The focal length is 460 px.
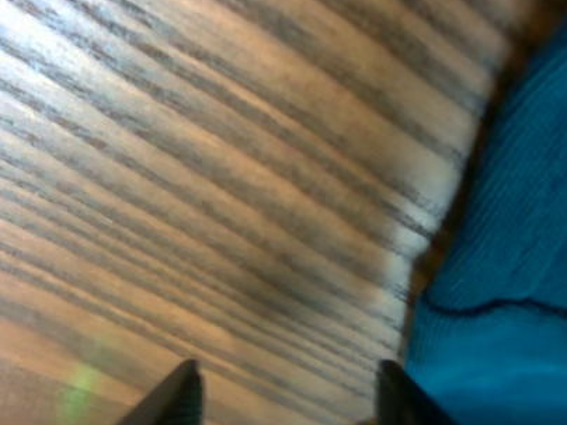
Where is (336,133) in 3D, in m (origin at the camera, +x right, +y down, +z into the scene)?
(0.009, -0.013, 0.075)

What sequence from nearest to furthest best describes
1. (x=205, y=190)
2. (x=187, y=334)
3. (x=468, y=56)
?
(x=468, y=56) → (x=205, y=190) → (x=187, y=334)

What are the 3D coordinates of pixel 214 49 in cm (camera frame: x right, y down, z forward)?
(-1.0, -2.4, 6.8)

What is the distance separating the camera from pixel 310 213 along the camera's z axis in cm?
8.7

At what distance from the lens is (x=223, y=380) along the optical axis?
0.426ft

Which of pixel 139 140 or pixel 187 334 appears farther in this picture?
pixel 187 334

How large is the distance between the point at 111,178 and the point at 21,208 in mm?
23

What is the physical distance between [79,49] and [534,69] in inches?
2.63

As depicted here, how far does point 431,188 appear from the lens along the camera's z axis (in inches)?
3.14

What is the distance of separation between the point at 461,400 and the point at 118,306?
9.3 cm

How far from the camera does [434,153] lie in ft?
0.247

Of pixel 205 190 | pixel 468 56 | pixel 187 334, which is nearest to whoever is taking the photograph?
pixel 468 56

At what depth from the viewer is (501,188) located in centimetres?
7.6

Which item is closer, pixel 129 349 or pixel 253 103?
pixel 253 103

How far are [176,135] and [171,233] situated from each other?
0.93 inches

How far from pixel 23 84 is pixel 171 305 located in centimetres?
5.7

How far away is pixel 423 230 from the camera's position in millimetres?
86

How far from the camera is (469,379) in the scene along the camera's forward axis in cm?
11.4

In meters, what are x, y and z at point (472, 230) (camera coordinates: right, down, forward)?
(0.035, 0.003, 0.083)

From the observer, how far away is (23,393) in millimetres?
147

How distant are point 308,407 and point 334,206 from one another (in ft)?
0.254

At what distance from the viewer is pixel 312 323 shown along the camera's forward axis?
4.25 inches

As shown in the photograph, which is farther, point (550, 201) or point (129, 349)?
point (129, 349)
